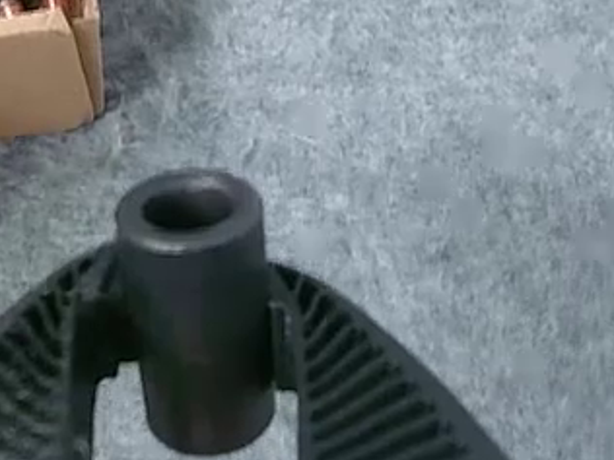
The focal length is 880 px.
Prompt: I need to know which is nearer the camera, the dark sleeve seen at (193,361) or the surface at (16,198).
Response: the dark sleeve seen at (193,361)

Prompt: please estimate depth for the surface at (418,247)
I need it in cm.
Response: about 29.6 cm

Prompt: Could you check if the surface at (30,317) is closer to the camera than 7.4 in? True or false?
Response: true

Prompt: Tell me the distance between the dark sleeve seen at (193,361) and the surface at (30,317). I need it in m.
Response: about 0.024 m

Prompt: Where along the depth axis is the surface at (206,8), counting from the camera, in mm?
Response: about 321 mm

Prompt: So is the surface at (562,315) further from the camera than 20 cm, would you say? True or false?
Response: true

